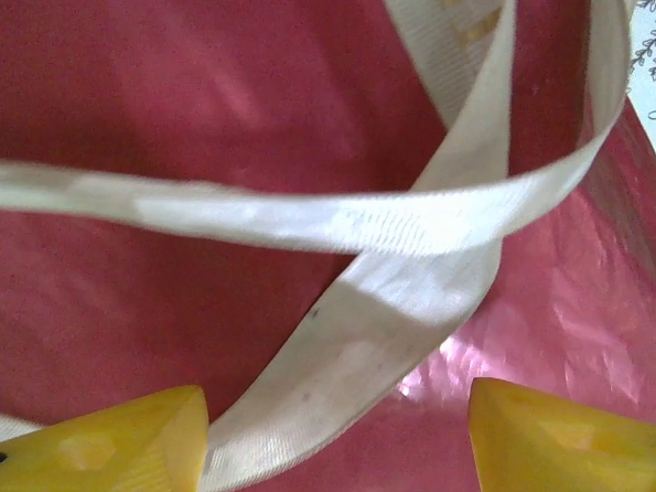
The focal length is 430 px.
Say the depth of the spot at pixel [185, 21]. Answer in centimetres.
roughly 10.4 centimetres
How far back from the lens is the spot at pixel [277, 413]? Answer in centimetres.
roughly 12.0 centimetres
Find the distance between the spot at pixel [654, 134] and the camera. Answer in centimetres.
roughly 12.5 centimetres
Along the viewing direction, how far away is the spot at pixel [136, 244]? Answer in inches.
roughly 4.6 inches
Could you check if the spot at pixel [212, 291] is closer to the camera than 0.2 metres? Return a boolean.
true
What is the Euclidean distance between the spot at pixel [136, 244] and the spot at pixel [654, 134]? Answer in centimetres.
roughly 15.2 centimetres
